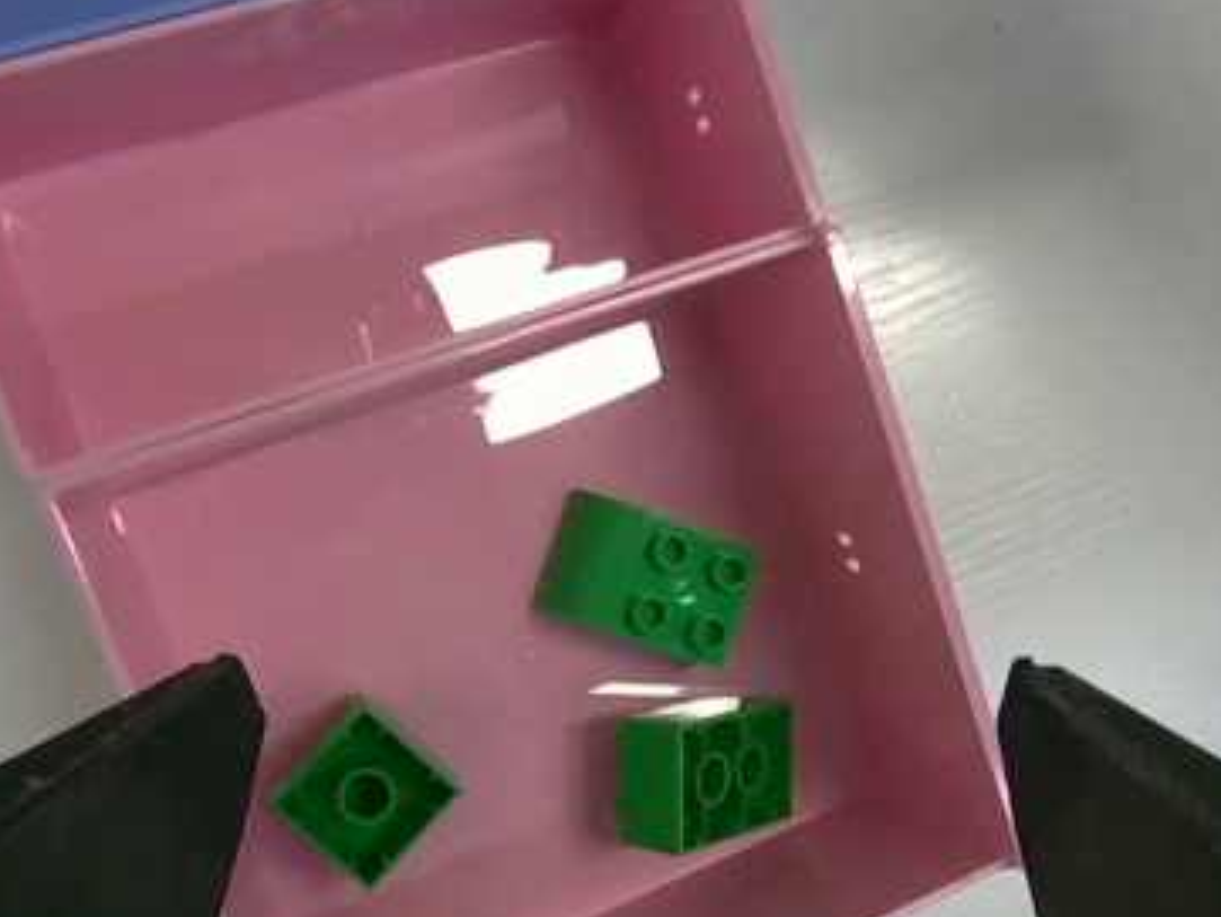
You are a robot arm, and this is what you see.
Q1. Is the green brick at (637, 576)'s width bigger than 5 cm? Return a boolean.
A1. false

Q2. Is the lego at (366, 800)'s width bigger than 1 cm? Return a boolean.
A2. true

Q3. depth from camera for the green brick at (637, 576)
Give it in cm.
A3. 32.3 cm

Q4. Can you estimate how long the green brick at (637, 576) is (cm)?
A4. 5.0 cm

Q5. Give me the range from the camera to the lego at (366, 800). Give it in cm.
A5. 31.2 cm

